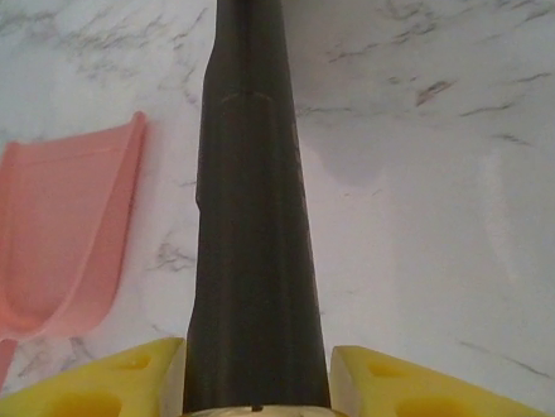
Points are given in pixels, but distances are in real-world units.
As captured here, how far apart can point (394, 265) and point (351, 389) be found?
0.107 m

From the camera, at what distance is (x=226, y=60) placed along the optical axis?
0.393 feet

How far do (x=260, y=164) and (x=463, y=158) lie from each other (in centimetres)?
9.8

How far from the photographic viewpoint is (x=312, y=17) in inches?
8.77

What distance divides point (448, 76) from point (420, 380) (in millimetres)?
133

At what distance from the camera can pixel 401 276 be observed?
17.5 centimetres

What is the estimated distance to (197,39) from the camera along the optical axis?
267 millimetres

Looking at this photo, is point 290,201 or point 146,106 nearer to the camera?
point 290,201

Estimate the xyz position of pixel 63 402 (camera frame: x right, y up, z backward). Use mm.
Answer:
(-30, -27, -70)

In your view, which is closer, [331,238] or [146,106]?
[331,238]

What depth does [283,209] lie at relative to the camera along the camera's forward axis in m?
0.095

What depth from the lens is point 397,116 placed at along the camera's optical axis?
18.8 cm

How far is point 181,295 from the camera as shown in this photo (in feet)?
0.766

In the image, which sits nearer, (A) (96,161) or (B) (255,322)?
(B) (255,322)

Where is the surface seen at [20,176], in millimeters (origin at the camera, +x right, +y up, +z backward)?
(-182, 23, -344)

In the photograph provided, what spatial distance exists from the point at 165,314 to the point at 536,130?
6.82 inches

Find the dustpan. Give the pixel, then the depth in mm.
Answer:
(52,236), 306 mm

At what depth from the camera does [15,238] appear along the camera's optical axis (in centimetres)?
33.1
